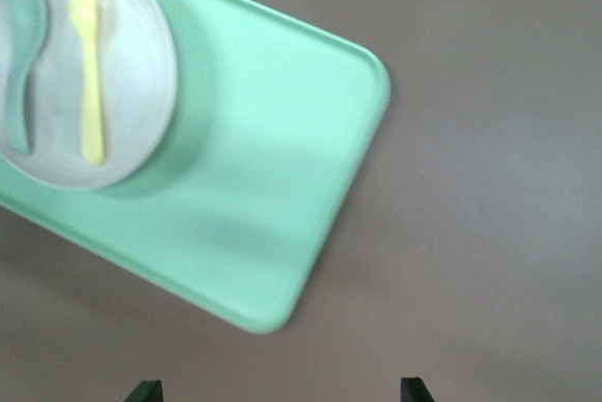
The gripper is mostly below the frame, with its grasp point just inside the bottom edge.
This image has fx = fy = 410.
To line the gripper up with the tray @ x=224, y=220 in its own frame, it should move 6.4 centimetres left and 5.2 centimetres up.
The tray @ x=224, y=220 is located 22.9 centimetres from the end effector's fingertips.
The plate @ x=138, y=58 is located 32.9 centimetres from the end effector's fingertips.
